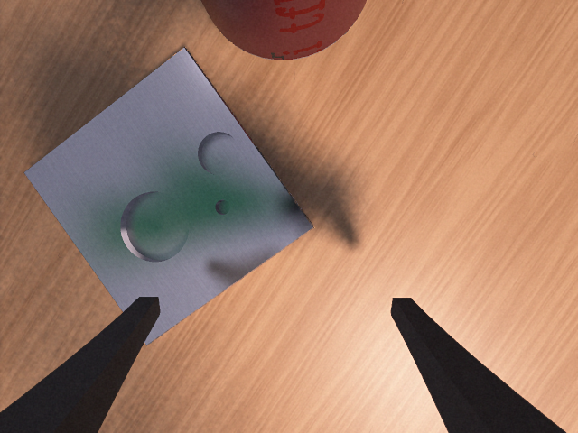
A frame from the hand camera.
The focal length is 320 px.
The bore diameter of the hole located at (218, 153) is 0.018 metres.
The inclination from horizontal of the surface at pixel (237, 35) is 90°.
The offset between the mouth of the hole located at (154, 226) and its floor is 0.005 metres.
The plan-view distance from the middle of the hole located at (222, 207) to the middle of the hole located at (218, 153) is 0.023 metres.
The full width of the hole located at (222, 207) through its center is 0.006 metres.
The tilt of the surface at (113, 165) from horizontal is 0°.
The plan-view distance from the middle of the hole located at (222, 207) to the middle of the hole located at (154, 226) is 0.031 metres.
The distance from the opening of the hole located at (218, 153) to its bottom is 0.004 metres.
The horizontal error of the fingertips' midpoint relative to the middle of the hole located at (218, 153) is 0.062 metres.
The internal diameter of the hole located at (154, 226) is 0.031 metres.
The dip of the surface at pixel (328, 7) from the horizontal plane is 90°.
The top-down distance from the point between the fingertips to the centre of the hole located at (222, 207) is 0.042 metres.
